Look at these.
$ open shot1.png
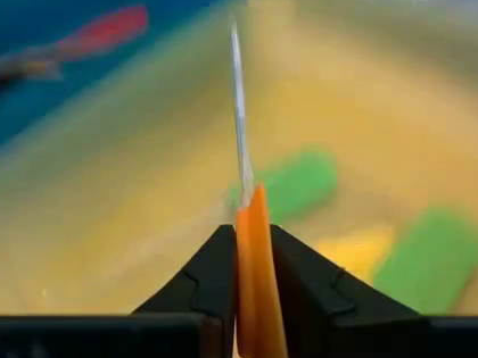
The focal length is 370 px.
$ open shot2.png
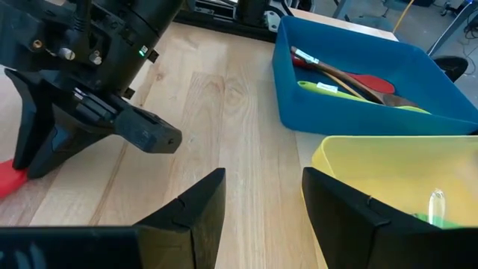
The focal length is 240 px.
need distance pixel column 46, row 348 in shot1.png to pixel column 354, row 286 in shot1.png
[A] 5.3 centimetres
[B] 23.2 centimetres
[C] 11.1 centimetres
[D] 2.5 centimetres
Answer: A
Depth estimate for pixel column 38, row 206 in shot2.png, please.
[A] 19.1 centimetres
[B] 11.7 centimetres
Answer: A
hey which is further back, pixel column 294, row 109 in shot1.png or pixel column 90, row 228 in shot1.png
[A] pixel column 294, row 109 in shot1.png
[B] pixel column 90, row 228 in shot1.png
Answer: A
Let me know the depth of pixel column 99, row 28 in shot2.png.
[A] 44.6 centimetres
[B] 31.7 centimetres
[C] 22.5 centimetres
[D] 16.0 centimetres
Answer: D
